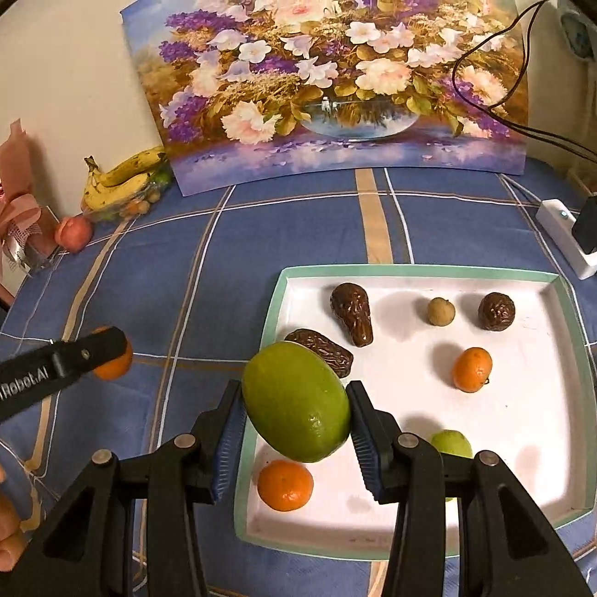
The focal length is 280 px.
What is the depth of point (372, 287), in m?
0.251
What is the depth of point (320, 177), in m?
0.369
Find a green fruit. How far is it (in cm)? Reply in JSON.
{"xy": [297, 407], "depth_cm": 9.0}
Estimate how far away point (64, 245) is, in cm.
42.0
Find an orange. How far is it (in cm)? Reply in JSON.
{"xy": [284, 481], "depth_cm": 16.1}
